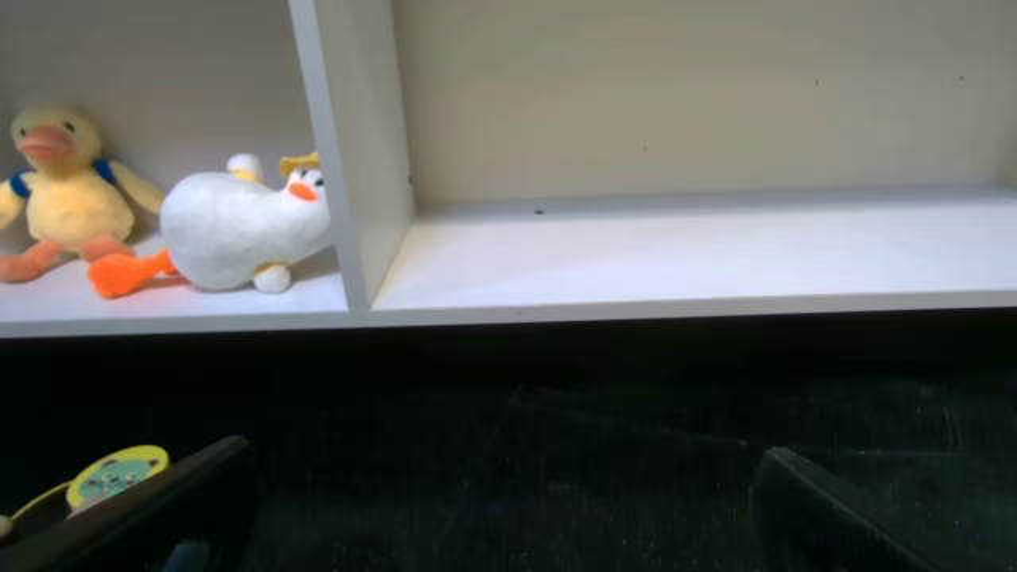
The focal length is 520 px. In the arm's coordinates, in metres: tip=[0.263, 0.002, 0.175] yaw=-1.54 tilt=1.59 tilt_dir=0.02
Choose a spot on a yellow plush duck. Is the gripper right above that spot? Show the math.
Yellow plush duck: at (80, 212)
Spot straight below the gripper: below the picture
Error right in the picture ≈ -0.322 m
Error up in the picture ≈ 0.288 m
Picture right, in the arm's axes = (cos(yaw), sin(yaw)) = (cos(-1.54), sin(-1.54)) = (0.031, -1.000)
Picture up, in the arm's axes = (-sin(yaw), cos(yaw)) = (1.000, 0.031)
Move = error right × picture right + error up × picture up = -0.322 × (0.031, -1.000) + 0.288 × (1.000, 0.031) = (0.278, 0.331) m
Target = tip + move = (0.263, 0.002) + (0.278, 0.331) = (0.541, 0.333) m
Length of the move = √(0.278² + 0.331²) = 0.432 m
Lined up (within 0.02 m)? 0.432 ≥ 0.02, so no
